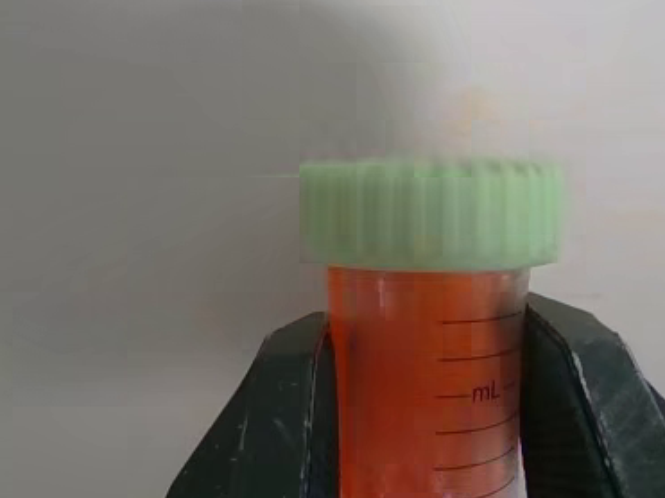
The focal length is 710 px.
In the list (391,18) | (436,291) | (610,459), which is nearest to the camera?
(610,459)

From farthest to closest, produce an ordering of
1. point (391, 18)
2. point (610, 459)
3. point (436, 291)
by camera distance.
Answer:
point (391, 18) → point (436, 291) → point (610, 459)

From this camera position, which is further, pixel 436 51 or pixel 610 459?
pixel 436 51

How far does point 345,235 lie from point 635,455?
0.038 metres

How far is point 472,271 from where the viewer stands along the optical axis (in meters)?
0.080

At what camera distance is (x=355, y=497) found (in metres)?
0.092

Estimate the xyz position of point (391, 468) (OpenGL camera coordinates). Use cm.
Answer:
(0.7, -2.8, -8.9)

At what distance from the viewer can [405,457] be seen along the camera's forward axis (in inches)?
3.47

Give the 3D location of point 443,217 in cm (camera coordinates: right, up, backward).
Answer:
(1.2, 0.3, -7.8)

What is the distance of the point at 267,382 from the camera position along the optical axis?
76mm

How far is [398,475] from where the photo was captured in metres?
0.089

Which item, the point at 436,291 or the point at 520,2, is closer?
the point at 436,291

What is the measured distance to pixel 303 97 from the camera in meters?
0.111

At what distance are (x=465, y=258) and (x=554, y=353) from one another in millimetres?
15

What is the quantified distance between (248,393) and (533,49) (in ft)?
0.248

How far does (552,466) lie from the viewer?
75mm

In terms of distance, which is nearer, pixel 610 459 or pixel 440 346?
pixel 610 459

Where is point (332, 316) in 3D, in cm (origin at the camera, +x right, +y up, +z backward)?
(0.0, -0.9, -9.2)

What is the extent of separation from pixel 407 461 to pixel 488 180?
0.120ft

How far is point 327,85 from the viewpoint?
0.112m

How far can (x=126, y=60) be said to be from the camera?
10.8 centimetres
